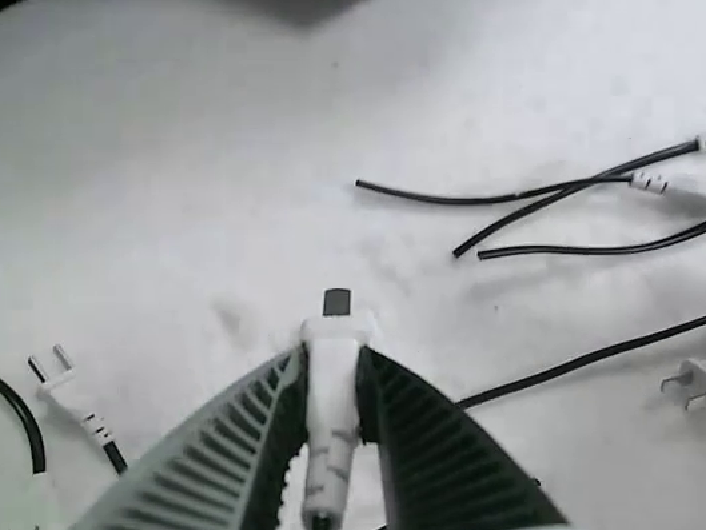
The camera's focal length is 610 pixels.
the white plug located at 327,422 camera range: 119 millimetres
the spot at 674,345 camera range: 253 millimetres
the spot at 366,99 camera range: 263 millimetres
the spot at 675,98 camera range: 257 millimetres
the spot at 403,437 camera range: 105 millimetres
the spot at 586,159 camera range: 258 millimetres
